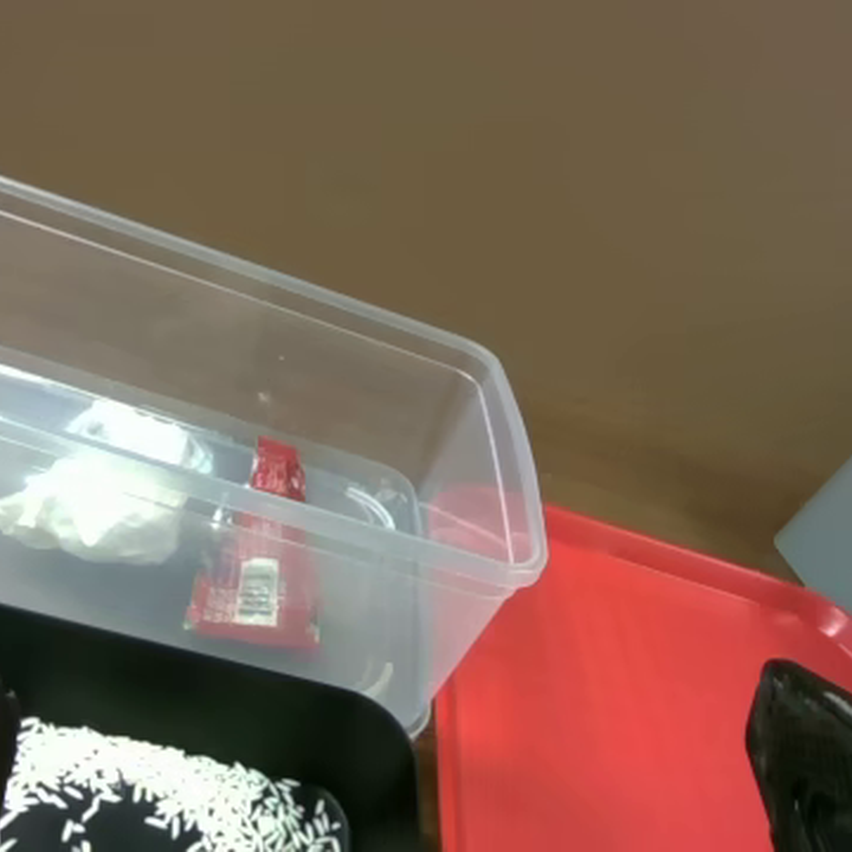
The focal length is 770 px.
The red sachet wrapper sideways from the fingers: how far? left 4 cm
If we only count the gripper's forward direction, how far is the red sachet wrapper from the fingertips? about 14 cm
